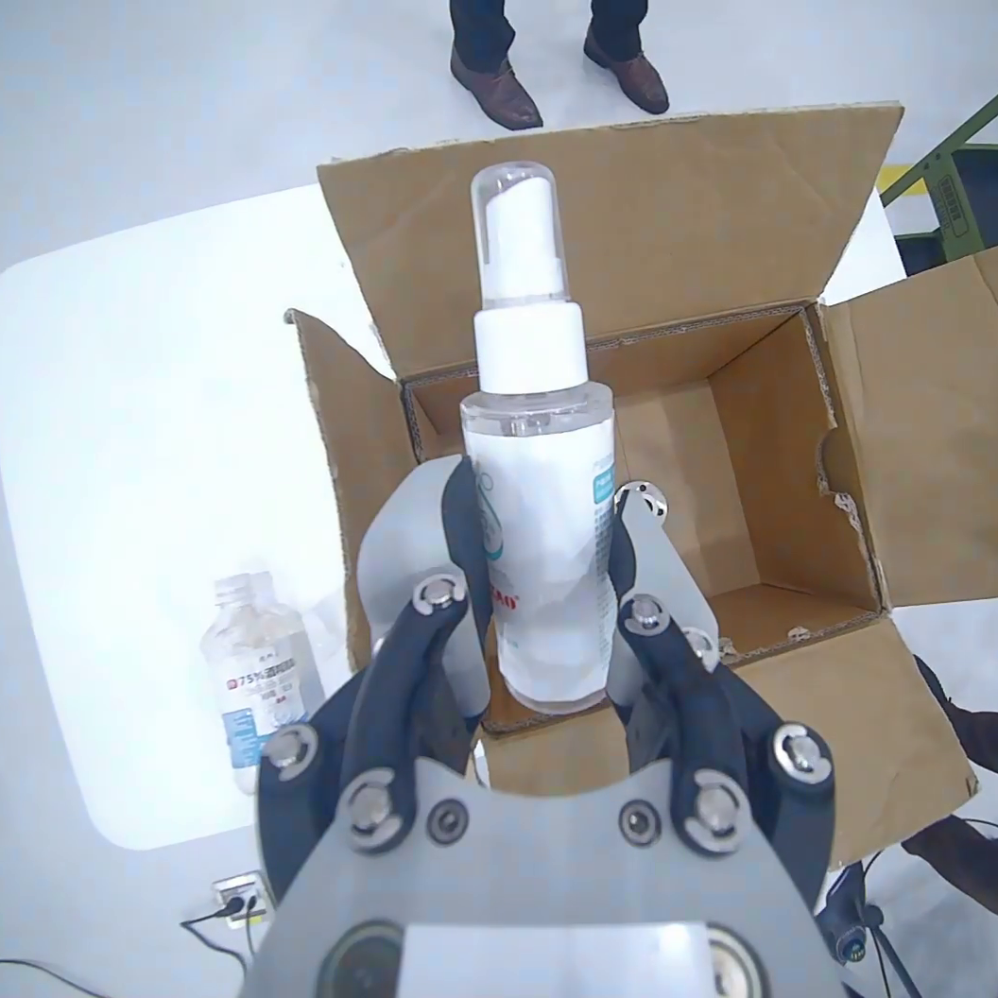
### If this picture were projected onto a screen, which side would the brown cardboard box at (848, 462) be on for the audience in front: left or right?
right

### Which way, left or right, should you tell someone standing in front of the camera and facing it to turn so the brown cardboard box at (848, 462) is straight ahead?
left

